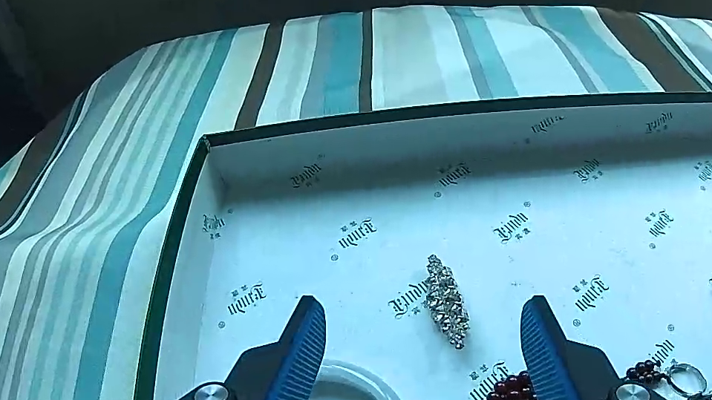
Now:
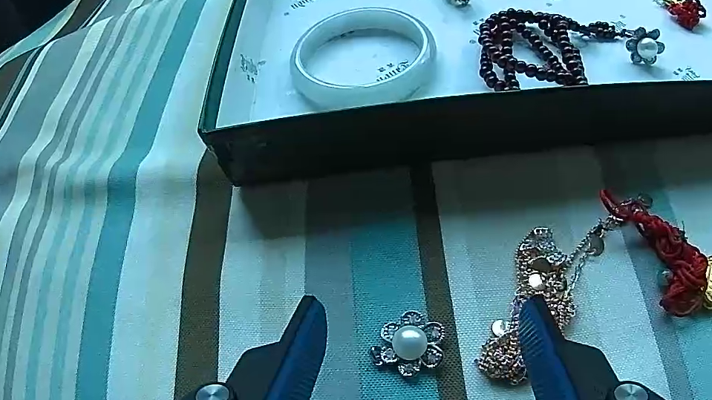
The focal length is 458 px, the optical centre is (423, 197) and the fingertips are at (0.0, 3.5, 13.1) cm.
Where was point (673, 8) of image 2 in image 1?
out of view
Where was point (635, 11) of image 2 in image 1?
[686, 314]
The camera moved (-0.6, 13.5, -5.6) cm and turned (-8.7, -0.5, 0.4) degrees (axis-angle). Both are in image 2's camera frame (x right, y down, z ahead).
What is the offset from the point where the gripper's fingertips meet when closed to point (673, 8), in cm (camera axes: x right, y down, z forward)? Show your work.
Match in image 1: out of view, so can't triangulate
Depth ≈ 22.9 cm
Right of the camera ≈ 15.1 cm
Down from the camera ≈ -11.4 cm
Offset = (right, down, depth) − fingertips = (15.1, -11.4, 22.9) − (0.0, 3.5, 13.1) = (15.1, -14.9, 9.8) cm
Between the fingers? no
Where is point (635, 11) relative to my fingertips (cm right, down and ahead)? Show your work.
Match in image 1: (686, 314)
Lens distortion: too large to triangulate
Depth ≈ 23.7 cm
Right of the camera ≈ 12.7 cm
Down from the camera ≈ -11.1 cm
Offset = (right, down, depth) − fingertips = (12.7, -11.1, 23.7) − (0.0, 3.5, 13.1) = (12.7, -14.6, 10.6) cm
Between the fingers? no
